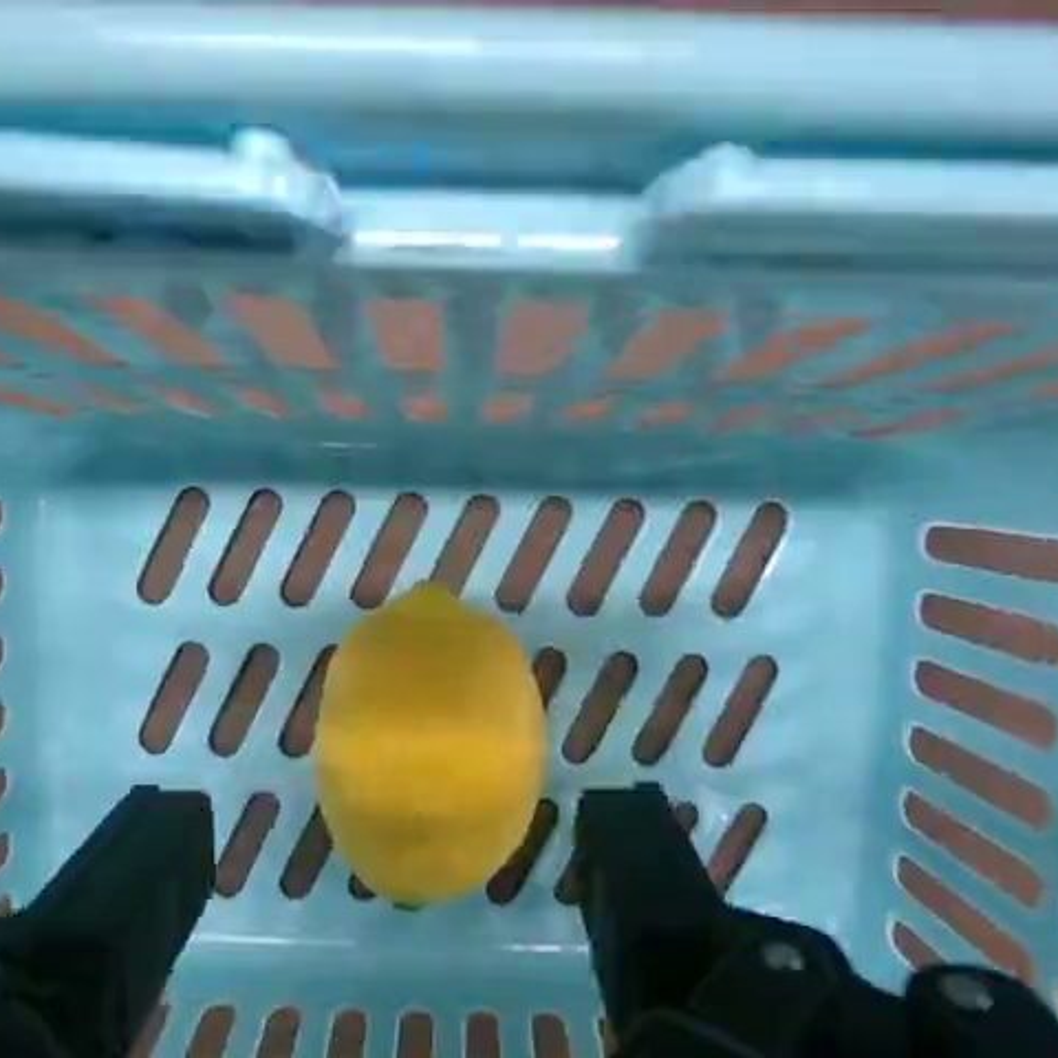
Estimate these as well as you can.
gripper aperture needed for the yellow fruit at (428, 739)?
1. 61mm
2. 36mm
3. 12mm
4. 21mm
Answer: 1
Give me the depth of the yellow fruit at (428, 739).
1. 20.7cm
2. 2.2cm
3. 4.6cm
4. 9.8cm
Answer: 1
